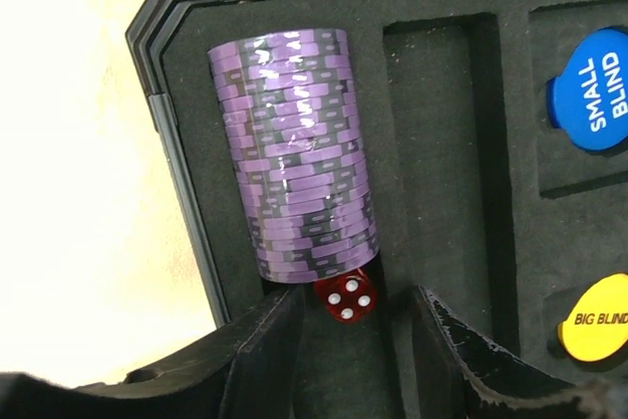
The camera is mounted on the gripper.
[INFO] TCP approach distance the case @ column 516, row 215: 3 cm
[INFO] depth to the red die: 15 cm
[INFO] the blue disc lateral side relative to the gripper: Right
[INFO] the case horizontal side vs hand: Right
[INFO] the blue disc camera distance: 18 cm
